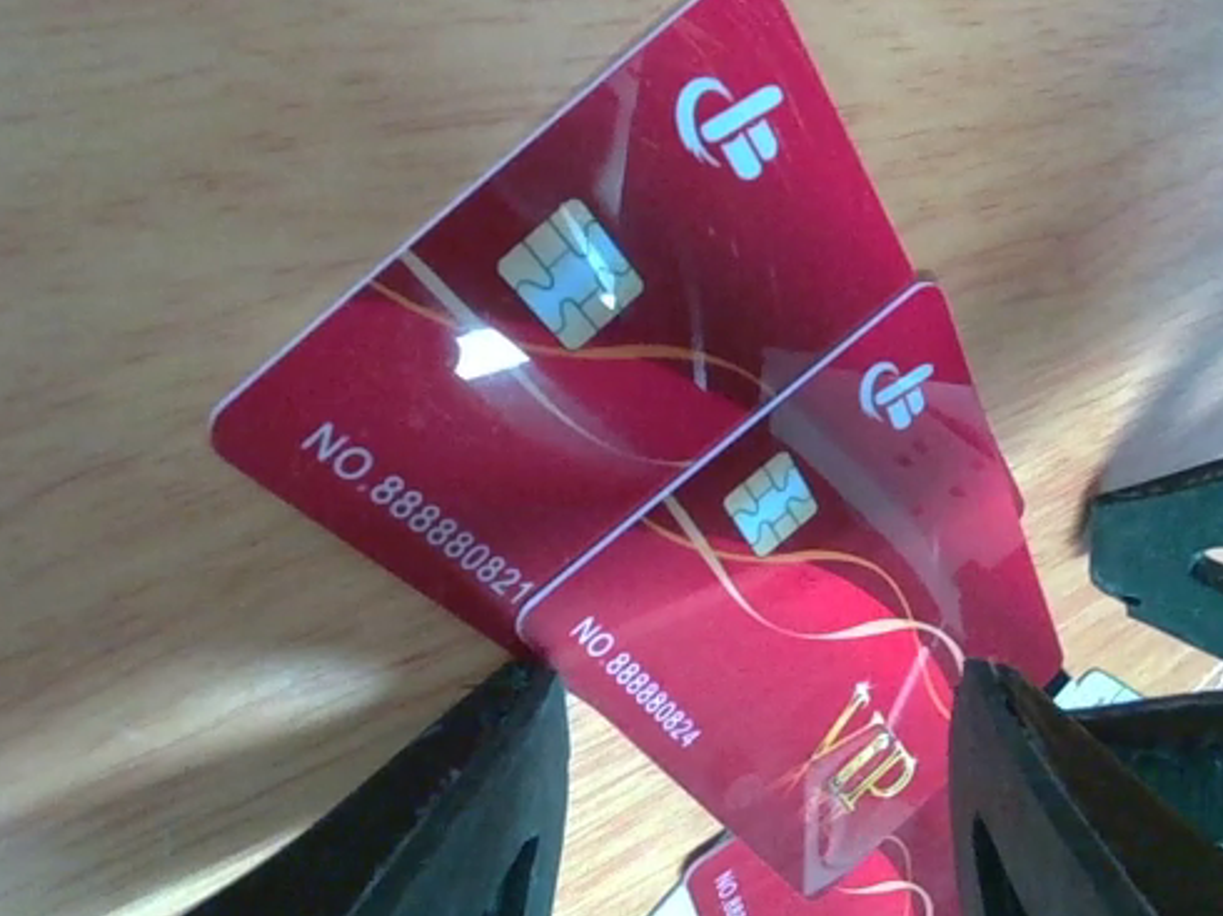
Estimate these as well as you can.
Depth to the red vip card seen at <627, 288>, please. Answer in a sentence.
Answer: In this image, the depth of the red vip card seen at <627, 288> is roughly 0.081 meters.
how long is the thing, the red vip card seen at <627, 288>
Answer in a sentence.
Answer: The length of the red vip card seen at <627, 288> is about 0.053 meters.
